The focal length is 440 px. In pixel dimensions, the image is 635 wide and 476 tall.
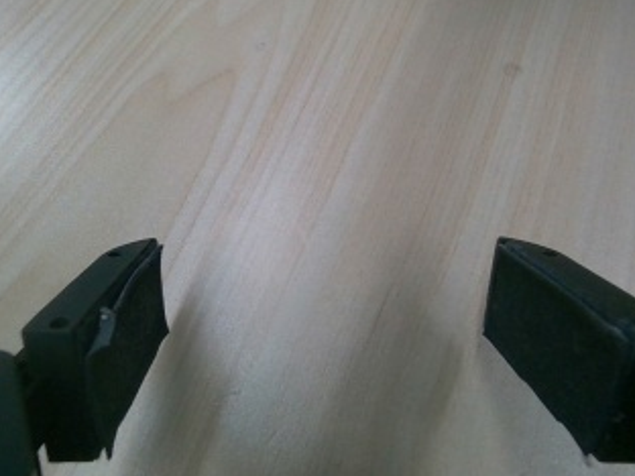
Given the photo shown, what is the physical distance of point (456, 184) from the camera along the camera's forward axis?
13.3 cm

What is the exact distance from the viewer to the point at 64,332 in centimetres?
6.0

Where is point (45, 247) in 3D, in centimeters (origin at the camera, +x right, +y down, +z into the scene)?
(-7.8, 0.3, 12.0)

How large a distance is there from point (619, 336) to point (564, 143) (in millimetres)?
93

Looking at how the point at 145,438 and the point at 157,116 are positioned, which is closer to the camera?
the point at 145,438

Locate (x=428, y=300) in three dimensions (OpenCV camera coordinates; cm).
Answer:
(2.9, 1.6, 11.9)

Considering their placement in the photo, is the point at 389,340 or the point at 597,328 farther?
the point at 389,340

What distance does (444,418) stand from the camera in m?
0.108

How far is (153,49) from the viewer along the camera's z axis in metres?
0.150

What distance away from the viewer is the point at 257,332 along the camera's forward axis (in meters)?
0.113

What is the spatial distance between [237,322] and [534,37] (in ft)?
0.458

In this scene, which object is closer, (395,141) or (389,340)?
(389,340)

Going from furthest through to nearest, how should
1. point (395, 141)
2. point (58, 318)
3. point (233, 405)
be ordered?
point (395, 141), point (233, 405), point (58, 318)

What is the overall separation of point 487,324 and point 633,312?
48mm

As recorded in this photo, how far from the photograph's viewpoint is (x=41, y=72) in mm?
145

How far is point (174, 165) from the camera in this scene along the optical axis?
13.2 cm

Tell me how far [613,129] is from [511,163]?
0.117 feet

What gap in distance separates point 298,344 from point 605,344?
66 millimetres

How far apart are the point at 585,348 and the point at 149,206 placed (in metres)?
0.109

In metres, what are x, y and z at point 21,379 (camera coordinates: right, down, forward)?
(-0.042, 0.020, 0.059)

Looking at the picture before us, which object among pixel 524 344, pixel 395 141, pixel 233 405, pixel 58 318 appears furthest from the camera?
pixel 395 141

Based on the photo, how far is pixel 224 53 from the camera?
5.92 inches

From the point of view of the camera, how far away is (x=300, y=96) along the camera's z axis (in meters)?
0.144
